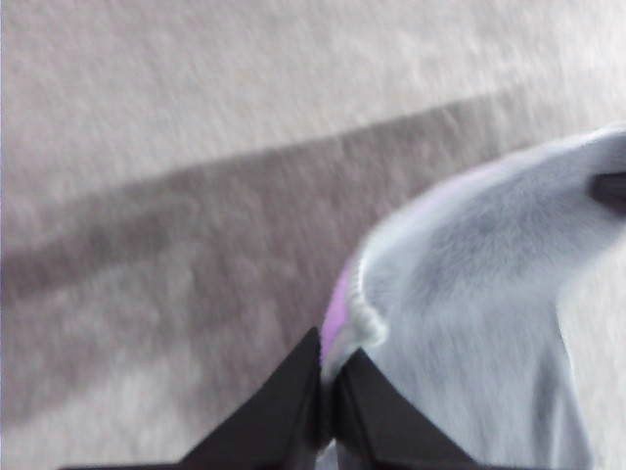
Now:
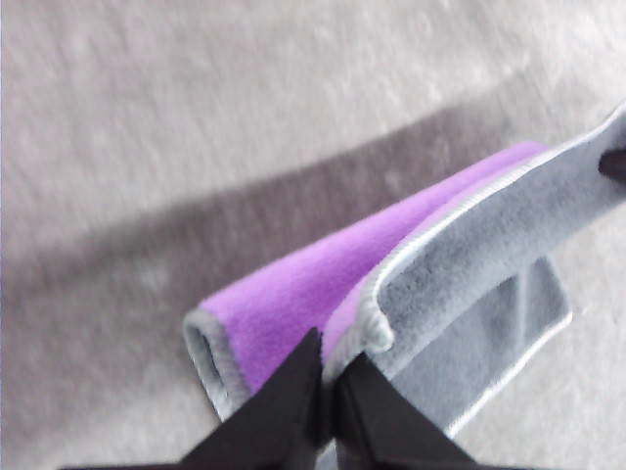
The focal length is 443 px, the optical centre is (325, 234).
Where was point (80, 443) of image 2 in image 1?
out of view
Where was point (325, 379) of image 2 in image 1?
on the gripper
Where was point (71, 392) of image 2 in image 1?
out of view
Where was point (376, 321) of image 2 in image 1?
moved
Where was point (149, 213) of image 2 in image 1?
hidden
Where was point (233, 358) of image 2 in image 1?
out of view
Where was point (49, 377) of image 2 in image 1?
out of view
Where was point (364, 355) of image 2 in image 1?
on the gripper
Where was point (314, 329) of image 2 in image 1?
on the gripper
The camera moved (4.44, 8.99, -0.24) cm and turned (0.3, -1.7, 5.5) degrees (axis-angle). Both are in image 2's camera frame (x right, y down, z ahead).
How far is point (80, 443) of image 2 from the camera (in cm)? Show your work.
Match in image 1: out of view, so can't triangulate
Estimated depth ~ 14.1 cm
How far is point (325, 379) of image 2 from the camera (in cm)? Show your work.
Match in image 1: it moves with the camera, so can't triangulate
Estimated depth ~ 10.4 cm
